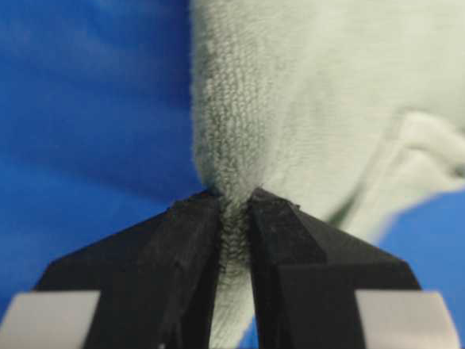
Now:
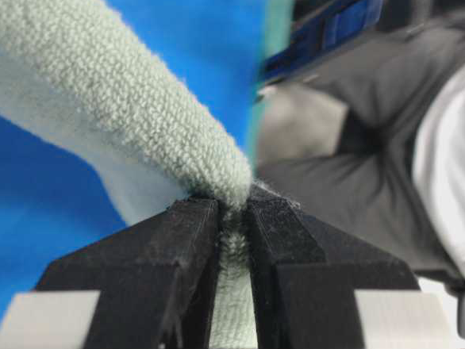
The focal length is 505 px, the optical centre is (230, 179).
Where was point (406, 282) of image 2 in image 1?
on the gripper
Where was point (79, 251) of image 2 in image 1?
on the gripper
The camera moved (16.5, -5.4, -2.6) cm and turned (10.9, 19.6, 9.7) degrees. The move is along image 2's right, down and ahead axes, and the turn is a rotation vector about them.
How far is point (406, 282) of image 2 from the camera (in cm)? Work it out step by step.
In image 1: it moves with the camera, so can't triangulate
Depth by eye ≈ 9.9 cm
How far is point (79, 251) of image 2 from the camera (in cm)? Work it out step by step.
In image 1: it moves with the camera, so can't triangulate
Depth by eye ≈ 11.5 cm
